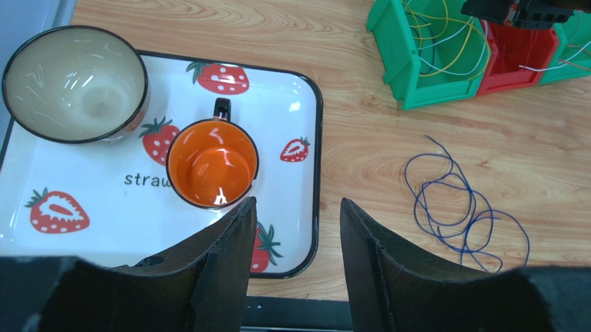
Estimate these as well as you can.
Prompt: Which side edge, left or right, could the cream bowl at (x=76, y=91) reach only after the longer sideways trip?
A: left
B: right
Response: B

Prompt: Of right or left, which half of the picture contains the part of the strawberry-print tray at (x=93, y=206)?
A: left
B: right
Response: A

